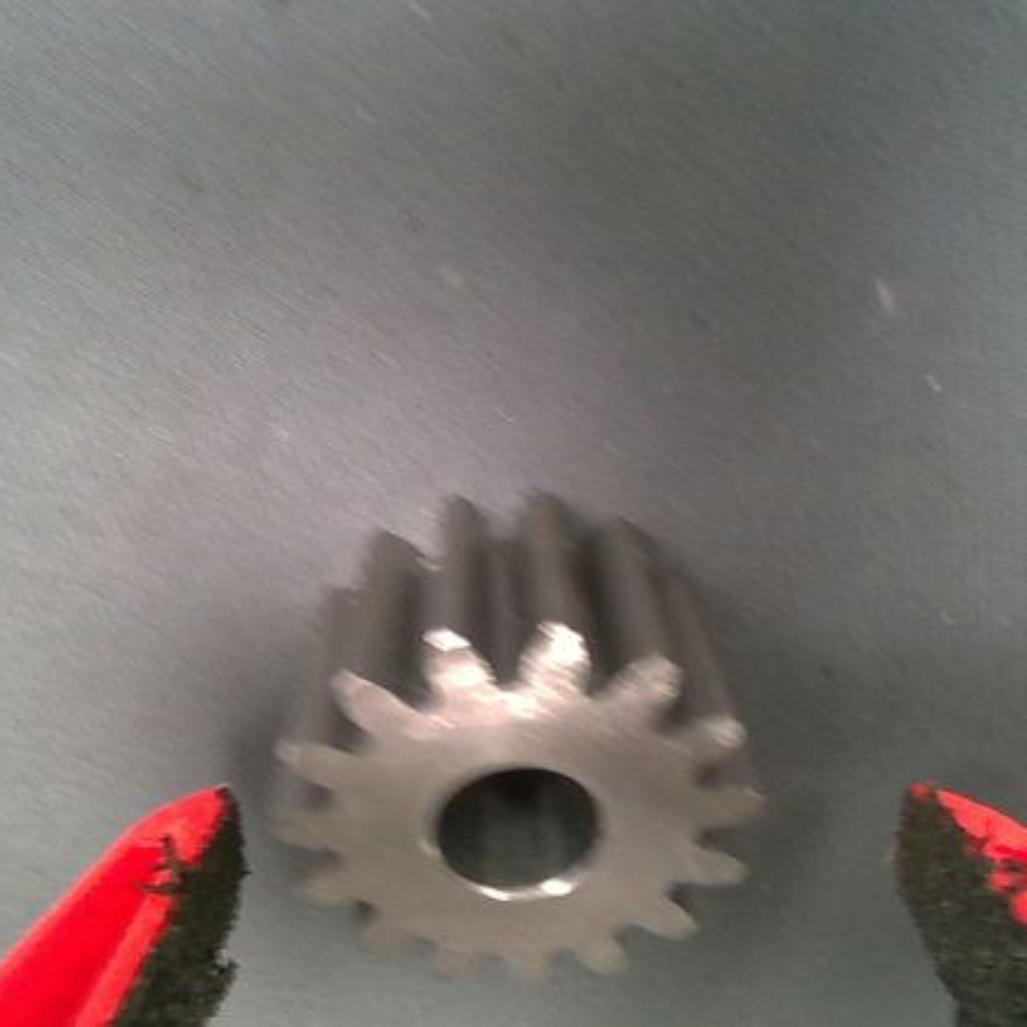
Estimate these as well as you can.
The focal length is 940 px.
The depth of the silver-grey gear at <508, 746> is 8 centimeters.
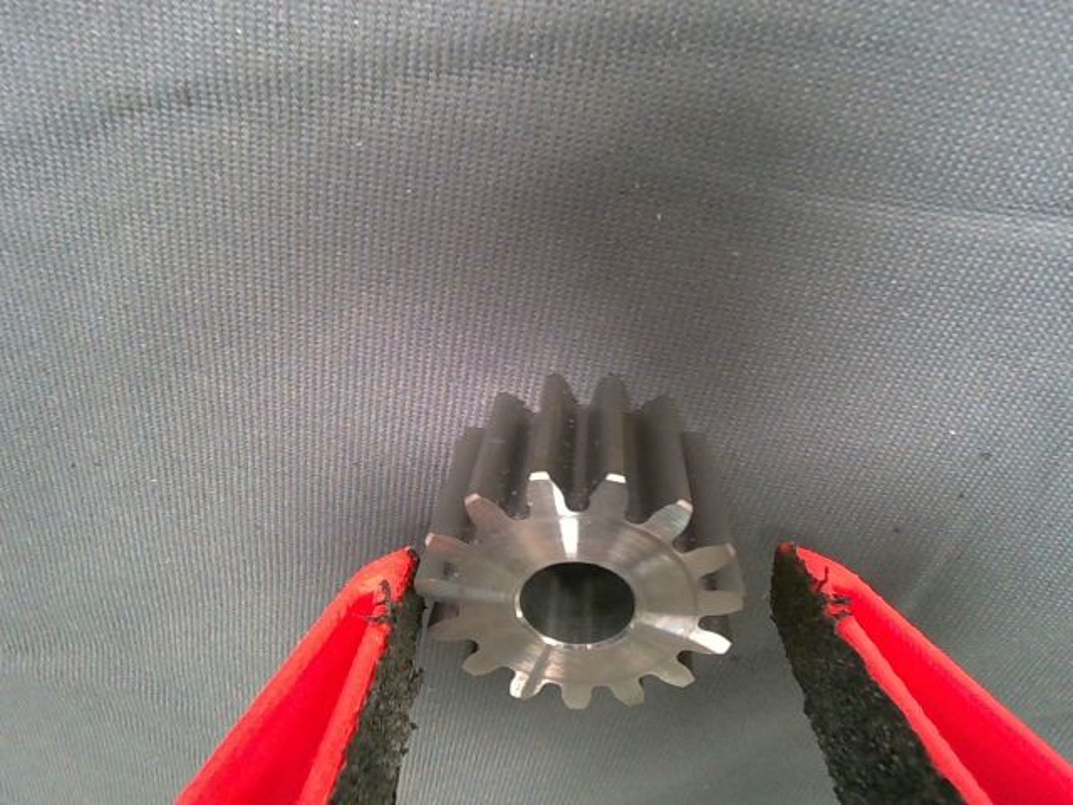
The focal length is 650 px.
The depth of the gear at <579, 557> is 8 centimeters.
